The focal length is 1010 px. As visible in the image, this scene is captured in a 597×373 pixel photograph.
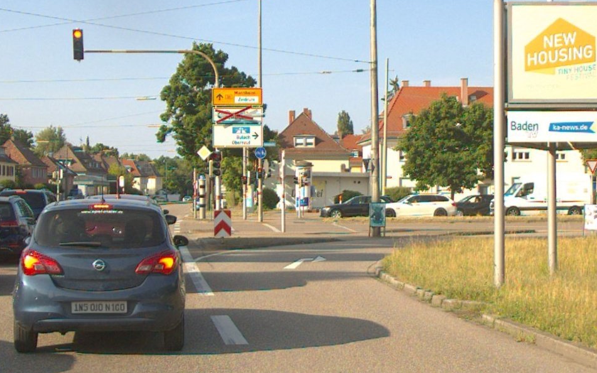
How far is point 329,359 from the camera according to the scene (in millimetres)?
9881

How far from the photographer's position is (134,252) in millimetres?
9832

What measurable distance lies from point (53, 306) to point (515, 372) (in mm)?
4372

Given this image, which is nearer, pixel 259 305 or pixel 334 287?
pixel 259 305

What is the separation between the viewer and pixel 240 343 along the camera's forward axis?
10.8 m

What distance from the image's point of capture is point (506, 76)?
52.9ft

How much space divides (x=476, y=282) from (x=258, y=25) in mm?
39801

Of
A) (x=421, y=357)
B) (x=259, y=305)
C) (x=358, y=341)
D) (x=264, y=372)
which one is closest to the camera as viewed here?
(x=264, y=372)

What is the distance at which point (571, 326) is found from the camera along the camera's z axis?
11464 mm

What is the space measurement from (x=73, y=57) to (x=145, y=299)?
30869 mm

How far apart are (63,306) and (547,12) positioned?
943 cm

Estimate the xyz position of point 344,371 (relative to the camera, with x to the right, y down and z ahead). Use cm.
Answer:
(42, 162, 929)

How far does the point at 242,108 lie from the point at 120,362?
30372 mm

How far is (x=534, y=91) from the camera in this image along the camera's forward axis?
622 inches

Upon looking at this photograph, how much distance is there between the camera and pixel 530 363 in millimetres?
9936

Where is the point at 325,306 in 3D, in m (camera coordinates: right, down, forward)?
(0.39, 1.65, 14.61)

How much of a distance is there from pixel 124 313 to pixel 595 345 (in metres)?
4.76

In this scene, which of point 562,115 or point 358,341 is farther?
point 562,115

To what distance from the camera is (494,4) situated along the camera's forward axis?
1589 cm

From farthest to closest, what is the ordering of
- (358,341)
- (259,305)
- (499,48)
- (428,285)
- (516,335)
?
(428,285), (499,48), (259,305), (516,335), (358,341)

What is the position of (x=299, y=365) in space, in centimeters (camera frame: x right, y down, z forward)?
(1, 161, 952)

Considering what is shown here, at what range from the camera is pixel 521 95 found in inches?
622

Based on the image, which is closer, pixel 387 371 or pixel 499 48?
pixel 387 371
